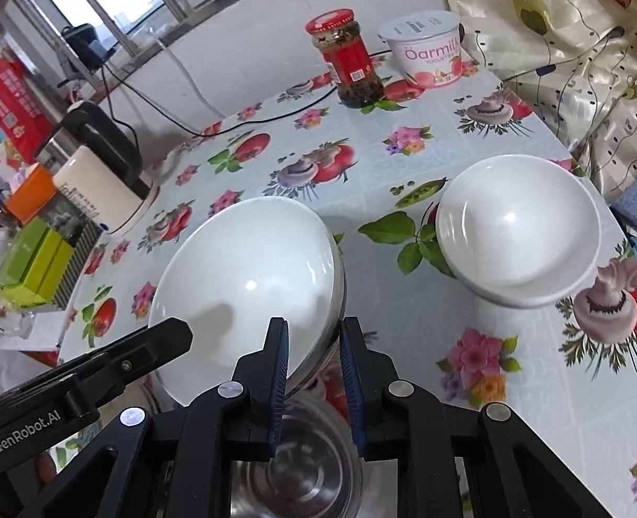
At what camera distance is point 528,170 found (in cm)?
18.5

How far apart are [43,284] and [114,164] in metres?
0.310

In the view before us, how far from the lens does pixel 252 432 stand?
69mm

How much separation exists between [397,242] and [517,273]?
0.107 m

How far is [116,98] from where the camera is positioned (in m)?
0.562

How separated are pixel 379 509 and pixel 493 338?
5.48 inches

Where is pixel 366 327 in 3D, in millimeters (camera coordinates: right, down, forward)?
(37, 53, 242)

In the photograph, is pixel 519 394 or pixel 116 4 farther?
pixel 116 4

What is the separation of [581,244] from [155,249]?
19.53 inches

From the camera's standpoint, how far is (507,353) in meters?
0.184

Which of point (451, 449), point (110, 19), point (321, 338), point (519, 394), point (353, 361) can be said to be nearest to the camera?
point (451, 449)

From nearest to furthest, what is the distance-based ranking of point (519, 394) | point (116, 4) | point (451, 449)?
point (451, 449) → point (519, 394) → point (116, 4)

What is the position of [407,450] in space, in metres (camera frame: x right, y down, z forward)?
(0.021, 0.045, 0.064)

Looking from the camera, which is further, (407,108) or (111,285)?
(111,285)

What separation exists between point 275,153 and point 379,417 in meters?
0.415

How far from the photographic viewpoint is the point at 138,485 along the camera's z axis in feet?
0.158

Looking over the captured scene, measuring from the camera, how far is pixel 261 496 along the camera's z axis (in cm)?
19.5

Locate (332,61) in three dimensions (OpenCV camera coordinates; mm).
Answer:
(19, -253, 358)

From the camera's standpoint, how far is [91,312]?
1.430ft

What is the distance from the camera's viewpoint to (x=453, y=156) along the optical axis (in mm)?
295

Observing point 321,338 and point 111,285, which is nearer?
point 321,338

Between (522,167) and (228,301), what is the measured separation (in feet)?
0.709

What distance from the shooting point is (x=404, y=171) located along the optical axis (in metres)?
0.312
